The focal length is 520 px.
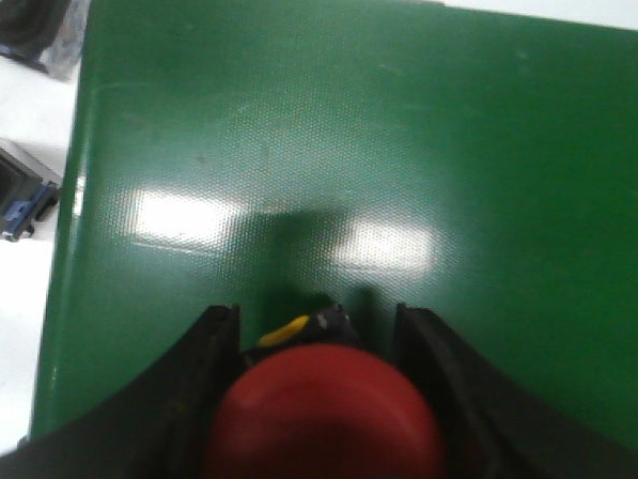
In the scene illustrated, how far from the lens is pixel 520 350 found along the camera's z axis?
0.163 m

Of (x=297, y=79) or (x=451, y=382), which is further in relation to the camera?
(x=297, y=79)

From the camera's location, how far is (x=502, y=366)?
0.163 metres

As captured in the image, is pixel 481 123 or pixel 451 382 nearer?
pixel 451 382

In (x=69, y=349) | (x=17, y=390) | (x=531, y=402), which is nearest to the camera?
(x=531, y=402)

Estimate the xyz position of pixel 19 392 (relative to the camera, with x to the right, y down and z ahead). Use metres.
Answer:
(-0.127, 0.065, 0.227)

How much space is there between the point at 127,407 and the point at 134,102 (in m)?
0.110

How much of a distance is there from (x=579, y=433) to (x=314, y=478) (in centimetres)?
4.1

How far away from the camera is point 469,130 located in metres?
0.163

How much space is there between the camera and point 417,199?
16.3 centimetres

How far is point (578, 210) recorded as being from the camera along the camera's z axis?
0.537ft

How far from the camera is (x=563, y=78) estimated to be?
163 mm

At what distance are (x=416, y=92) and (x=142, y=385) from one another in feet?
0.391

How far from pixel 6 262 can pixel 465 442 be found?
21.2 cm

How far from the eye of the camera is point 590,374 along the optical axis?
164 millimetres

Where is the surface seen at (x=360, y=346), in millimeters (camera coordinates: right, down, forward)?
(10, 25, 125)

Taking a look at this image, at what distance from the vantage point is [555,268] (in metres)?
0.163

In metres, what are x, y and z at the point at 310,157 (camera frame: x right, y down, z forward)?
(-0.003, -0.025, 0.162)

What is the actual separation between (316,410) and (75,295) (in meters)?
0.101

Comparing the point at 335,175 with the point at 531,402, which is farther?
the point at 335,175

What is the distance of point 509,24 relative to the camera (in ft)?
0.534

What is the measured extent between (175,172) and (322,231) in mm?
48

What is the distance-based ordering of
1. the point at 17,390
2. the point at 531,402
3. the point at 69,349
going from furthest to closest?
1. the point at 17,390
2. the point at 69,349
3. the point at 531,402
